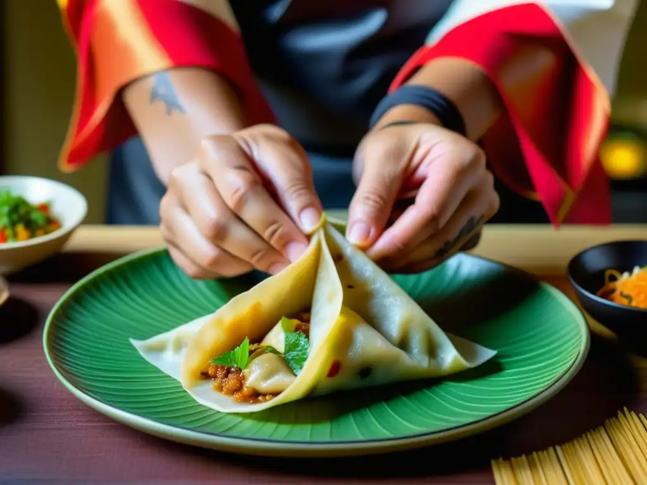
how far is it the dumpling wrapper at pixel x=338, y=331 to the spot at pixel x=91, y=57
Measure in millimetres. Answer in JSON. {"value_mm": 347}
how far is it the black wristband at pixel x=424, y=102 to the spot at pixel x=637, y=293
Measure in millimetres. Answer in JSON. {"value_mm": 201}
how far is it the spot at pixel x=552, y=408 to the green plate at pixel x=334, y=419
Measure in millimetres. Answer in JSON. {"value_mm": 114}
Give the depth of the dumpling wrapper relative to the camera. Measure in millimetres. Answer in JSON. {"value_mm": 586}
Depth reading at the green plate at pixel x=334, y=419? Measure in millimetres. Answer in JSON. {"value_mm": 552}
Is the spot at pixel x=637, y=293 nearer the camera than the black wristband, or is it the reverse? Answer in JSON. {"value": "spot at pixel x=637, y=293"}
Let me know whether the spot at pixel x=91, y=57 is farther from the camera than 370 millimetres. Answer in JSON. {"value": true}
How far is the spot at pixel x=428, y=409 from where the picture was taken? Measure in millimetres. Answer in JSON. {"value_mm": 560}
